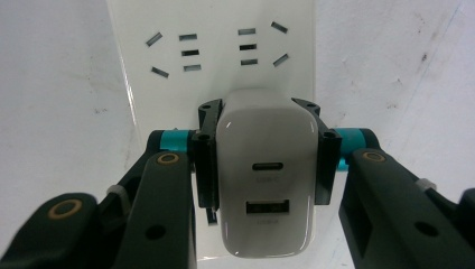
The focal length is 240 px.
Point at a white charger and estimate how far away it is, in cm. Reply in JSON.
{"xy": [268, 129], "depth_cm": 7.3}
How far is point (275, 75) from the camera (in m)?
0.111
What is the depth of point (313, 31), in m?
0.106
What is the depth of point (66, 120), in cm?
13.9
